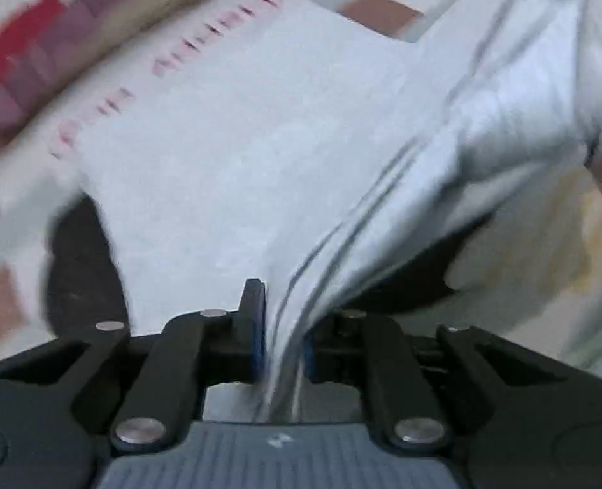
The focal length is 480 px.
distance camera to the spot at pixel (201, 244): 30.2 centimeters.
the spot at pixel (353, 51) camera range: 35.5 centimeters.
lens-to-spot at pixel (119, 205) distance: 34.6 centimeters.
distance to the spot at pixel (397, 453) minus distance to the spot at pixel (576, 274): -16.1 centimeters.
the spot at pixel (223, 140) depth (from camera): 34.7 centimeters.
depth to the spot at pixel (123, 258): 31.8 centimeters.
